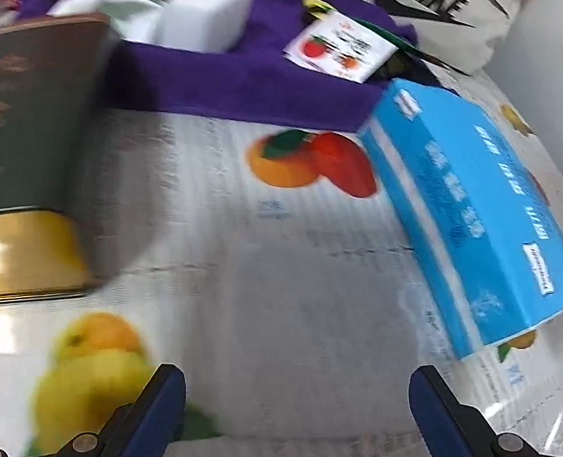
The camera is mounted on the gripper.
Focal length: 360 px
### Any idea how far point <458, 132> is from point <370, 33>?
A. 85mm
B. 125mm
B

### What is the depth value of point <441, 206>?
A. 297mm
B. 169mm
B

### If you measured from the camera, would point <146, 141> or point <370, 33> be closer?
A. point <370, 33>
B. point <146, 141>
B

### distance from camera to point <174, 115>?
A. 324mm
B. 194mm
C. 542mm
B

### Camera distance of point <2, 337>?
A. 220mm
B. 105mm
B

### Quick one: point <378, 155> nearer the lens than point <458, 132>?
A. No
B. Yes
A

